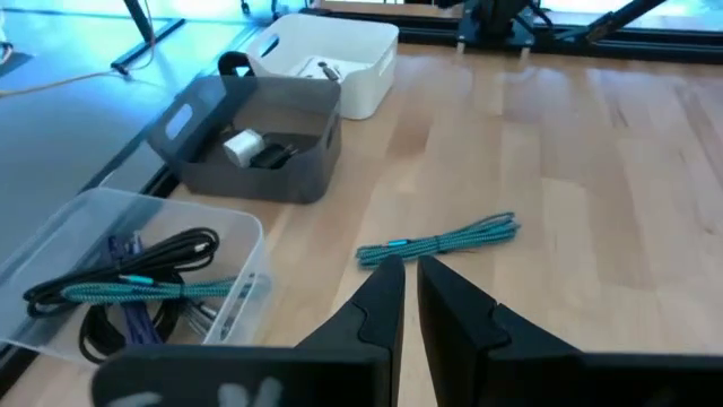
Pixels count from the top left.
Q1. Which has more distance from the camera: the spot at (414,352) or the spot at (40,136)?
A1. The spot at (40,136).

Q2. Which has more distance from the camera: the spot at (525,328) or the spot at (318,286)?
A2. The spot at (318,286).

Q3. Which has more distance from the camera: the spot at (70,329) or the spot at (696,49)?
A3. The spot at (696,49).

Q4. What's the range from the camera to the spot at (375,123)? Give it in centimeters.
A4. About 51.6 cm.

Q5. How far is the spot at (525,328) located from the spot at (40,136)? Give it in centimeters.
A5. About 281.0 cm.

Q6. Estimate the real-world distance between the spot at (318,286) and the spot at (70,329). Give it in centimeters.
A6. About 23.0 cm.

